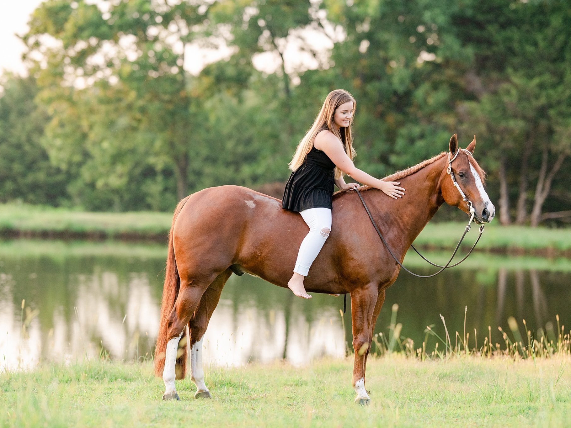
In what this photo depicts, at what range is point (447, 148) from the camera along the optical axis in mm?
52336

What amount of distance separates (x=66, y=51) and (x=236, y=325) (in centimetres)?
4113

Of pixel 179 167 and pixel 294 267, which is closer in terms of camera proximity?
pixel 294 267

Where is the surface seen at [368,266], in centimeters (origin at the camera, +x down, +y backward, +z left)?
(42, -942, -66)

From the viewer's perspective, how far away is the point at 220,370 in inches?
458

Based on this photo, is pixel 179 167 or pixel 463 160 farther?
pixel 179 167

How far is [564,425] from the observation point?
24.1ft

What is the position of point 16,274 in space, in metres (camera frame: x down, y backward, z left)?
(1.68, -32.70, 7.42)

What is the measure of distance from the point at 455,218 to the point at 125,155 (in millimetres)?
18506

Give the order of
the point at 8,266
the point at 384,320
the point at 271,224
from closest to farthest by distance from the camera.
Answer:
the point at 271,224
the point at 384,320
the point at 8,266

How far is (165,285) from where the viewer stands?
1034 cm

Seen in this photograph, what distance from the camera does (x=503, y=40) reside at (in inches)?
2140

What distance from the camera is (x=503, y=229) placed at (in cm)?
4721

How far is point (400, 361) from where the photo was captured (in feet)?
47.0

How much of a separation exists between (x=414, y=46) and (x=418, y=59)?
2535 mm

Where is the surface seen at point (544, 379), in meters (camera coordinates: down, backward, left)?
(1.51, -10.80, -2.36)

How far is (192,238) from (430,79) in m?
49.4

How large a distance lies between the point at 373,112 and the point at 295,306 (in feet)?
108

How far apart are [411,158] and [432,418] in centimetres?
4659

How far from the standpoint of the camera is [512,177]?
189ft

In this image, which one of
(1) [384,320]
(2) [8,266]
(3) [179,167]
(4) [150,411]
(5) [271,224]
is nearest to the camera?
(4) [150,411]

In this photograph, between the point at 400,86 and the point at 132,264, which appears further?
the point at 400,86

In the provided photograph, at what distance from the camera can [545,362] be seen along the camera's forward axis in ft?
45.0
